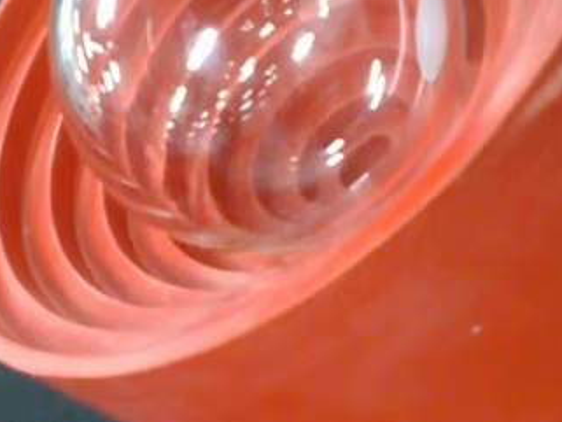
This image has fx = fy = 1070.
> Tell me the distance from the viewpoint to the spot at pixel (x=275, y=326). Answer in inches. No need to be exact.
4 inches
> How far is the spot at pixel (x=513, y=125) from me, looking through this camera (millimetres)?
91 millimetres
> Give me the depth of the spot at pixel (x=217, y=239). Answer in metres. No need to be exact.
0.12 metres
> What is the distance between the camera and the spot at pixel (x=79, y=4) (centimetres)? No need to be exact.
12 centimetres
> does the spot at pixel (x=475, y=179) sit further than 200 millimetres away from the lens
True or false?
false
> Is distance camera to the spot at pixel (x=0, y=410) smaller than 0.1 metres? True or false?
false
